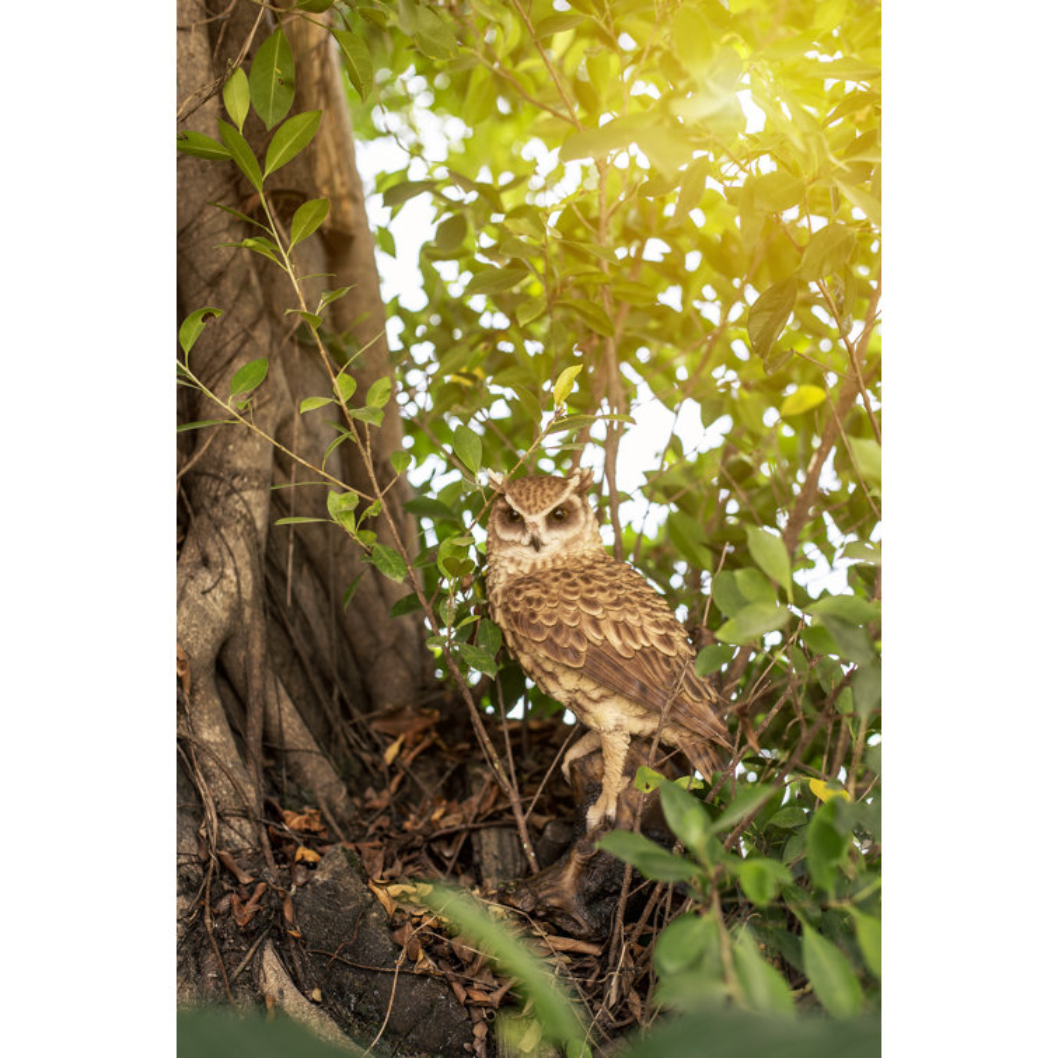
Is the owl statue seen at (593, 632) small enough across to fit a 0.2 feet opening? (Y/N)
N.

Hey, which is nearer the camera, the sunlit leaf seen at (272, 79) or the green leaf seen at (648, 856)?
Closer: the green leaf

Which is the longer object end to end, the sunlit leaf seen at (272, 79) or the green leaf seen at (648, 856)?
The sunlit leaf.

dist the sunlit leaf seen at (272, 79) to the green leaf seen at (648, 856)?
Straight line: 2.9 feet.

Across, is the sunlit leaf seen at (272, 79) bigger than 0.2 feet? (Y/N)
N.

